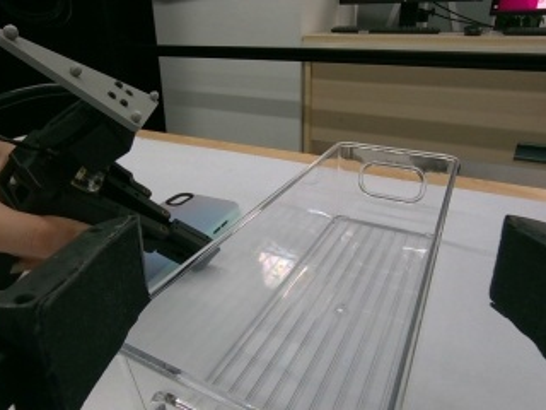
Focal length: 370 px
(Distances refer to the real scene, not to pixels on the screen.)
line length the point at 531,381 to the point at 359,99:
139 cm.
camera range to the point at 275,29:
145 cm.
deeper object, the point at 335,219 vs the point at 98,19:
The point at 98,19.
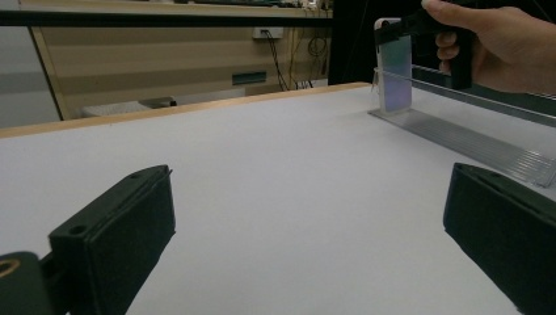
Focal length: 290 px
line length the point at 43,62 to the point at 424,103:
137 cm.
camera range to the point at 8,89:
108 cm.
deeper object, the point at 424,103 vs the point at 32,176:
The point at 424,103.
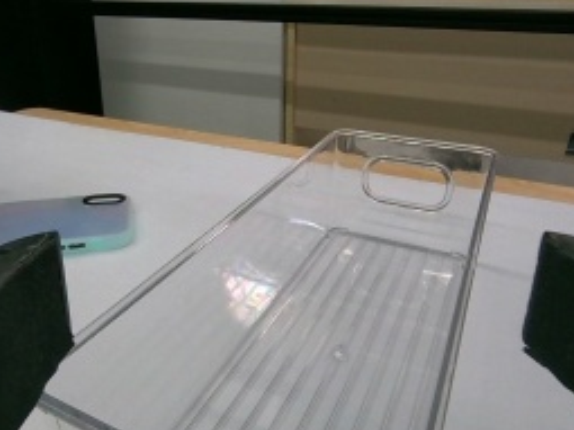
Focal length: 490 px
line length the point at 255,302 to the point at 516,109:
131 cm.
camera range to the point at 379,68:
145 cm.
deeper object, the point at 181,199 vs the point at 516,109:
The point at 516,109.
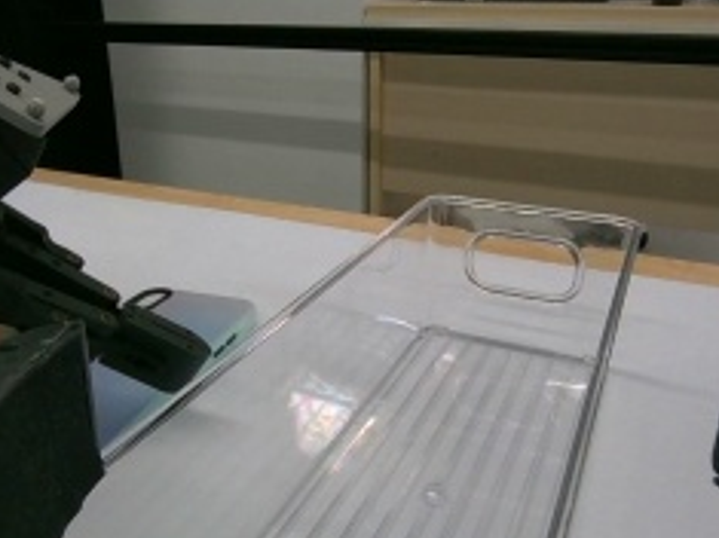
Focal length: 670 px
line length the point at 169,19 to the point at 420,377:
159 cm.
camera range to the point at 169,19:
166 cm.
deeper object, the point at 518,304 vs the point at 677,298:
The point at 677,298.
